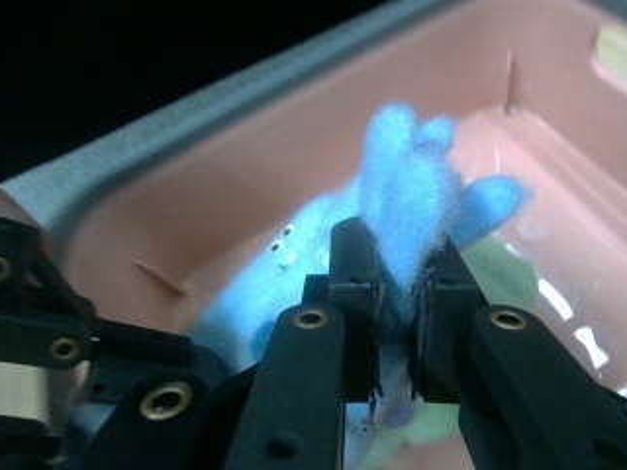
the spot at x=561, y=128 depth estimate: 23.1 cm
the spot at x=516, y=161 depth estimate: 23.6 cm
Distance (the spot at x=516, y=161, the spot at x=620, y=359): 11.5 cm
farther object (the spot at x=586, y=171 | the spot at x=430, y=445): the spot at x=586, y=171
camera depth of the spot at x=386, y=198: 9.2 cm
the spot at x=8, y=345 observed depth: 9.4 cm
